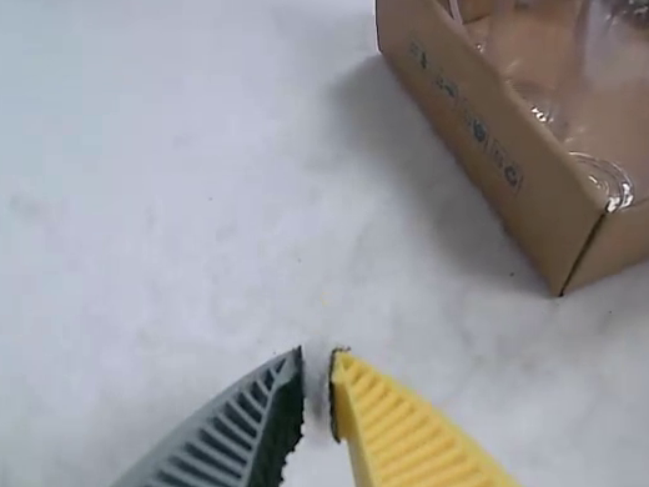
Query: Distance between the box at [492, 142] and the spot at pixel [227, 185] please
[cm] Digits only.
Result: 11.0
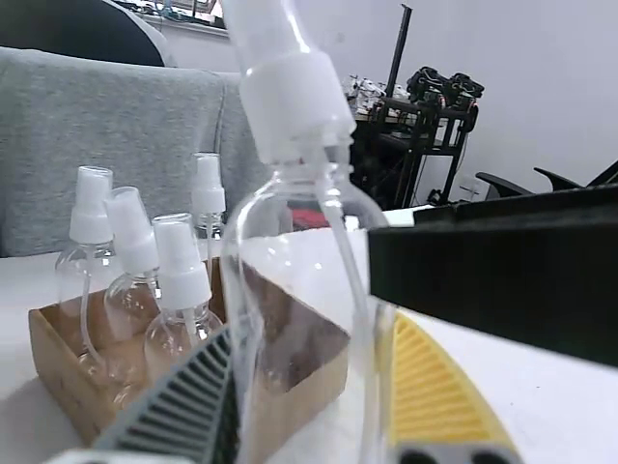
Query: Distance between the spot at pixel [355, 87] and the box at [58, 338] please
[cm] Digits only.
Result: 188.0
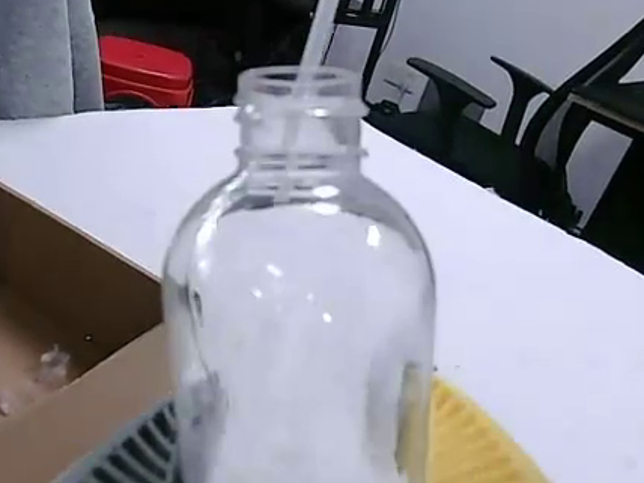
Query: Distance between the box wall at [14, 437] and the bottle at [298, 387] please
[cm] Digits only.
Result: 15.7
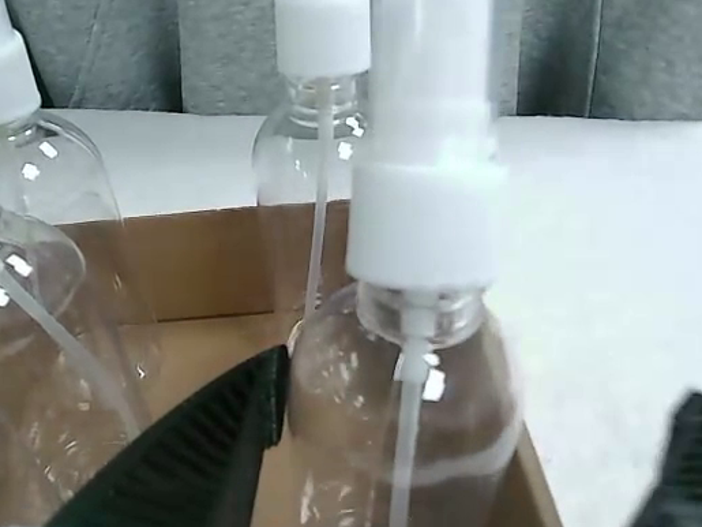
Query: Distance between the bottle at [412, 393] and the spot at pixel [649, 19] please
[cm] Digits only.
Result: 28.7
